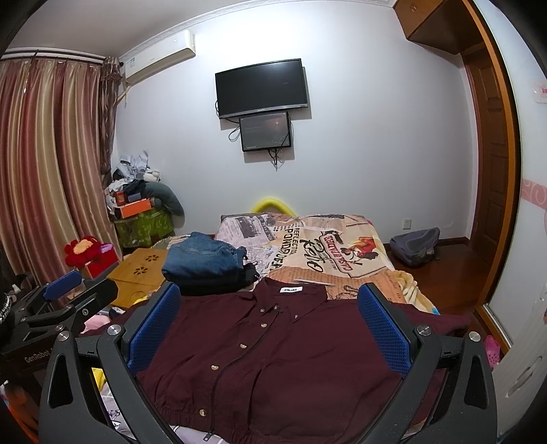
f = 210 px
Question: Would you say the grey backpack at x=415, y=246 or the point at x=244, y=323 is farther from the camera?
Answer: the grey backpack at x=415, y=246

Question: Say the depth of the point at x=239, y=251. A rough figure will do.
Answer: 0.7 m

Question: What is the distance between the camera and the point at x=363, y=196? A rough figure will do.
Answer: 1.6 m

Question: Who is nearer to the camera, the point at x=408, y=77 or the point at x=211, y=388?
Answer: the point at x=211, y=388

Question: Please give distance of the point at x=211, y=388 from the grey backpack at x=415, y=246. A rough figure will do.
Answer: 1.7 m

